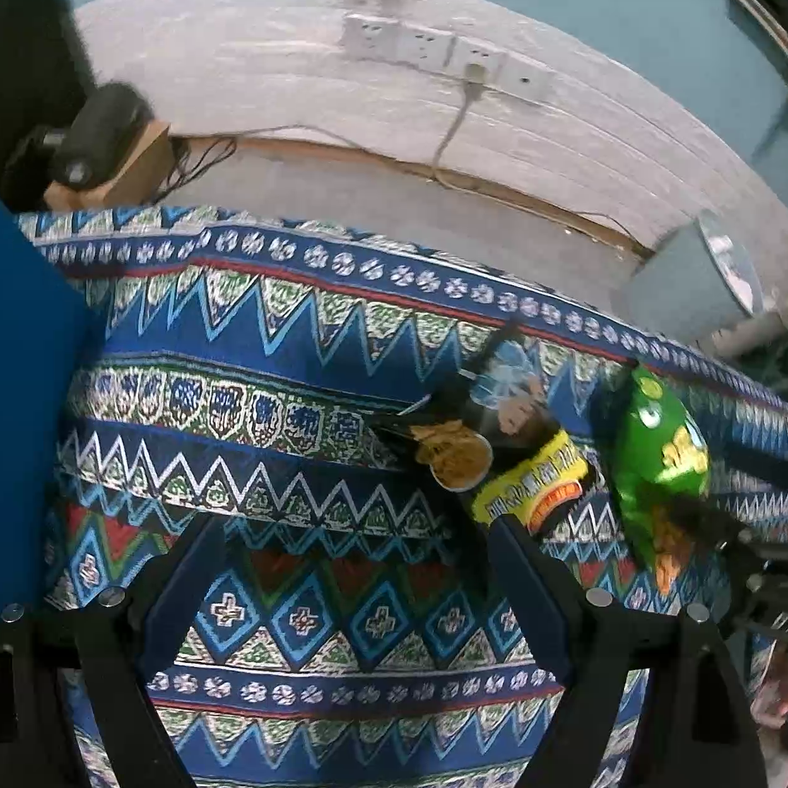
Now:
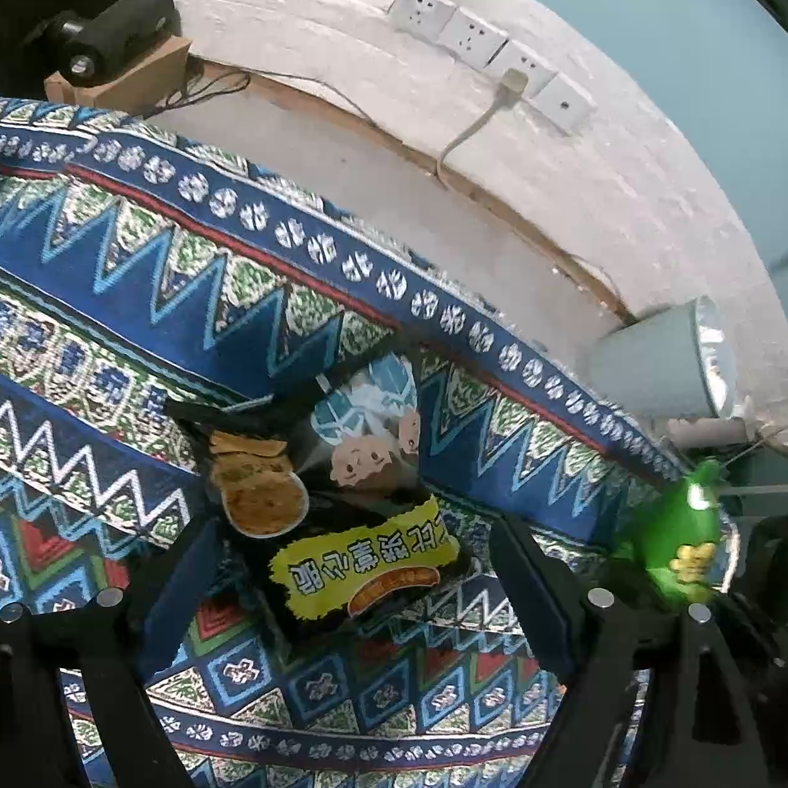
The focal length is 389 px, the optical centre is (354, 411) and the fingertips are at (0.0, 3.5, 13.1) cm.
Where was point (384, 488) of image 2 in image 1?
[534, 429]
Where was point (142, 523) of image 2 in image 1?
[356, 520]
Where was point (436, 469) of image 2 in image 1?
[555, 412]
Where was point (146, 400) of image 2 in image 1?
[337, 425]
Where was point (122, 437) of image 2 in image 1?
[327, 457]
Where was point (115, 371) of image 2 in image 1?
[306, 409]
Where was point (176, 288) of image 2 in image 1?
[331, 336]
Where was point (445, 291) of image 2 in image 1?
[517, 287]
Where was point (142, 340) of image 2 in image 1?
[318, 381]
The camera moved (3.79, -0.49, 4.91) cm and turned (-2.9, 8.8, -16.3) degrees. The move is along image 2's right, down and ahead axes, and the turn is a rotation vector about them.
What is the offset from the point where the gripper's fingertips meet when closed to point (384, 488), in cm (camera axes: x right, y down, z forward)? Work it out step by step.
In image 1: (534, 429)
Lens distortion: too large to triangulate
Depth ≈ 10.6 cm
Right of the camera = (x - centre x) * depth / focal length = (384 - 354) * 10.6 / 389 = 0.8 cm
Down from the camera = (y - centre y) * depth / focal length = (488 - 411) * 10.6 / 389 = 2.1 cm
From the fingertips = (right, down, depth) - fingertips = (0.8, 2.1, 10.6) - (0.0, 3.5, 13.1) = (0.8, -1.4, -2.5) cm
If I closed now, would that point be between the fingertips? no
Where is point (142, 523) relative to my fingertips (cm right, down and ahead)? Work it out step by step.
In image 1: (356, 520)
Lens distortion: too large to triangulate
Depth ≈ 11.7 cm
Right of the camera ≈ -7.4 cm
Down from the camera ≈ 3.9 cm
From the fingertips = (right, down, depth) - fingertips = (-7.4, 3.9, 11.7) - (0.0, 3.5, 13.1) = (-7.4, 0.4, -1.4) cm
If I closed now, would that point be between the fingertips? no
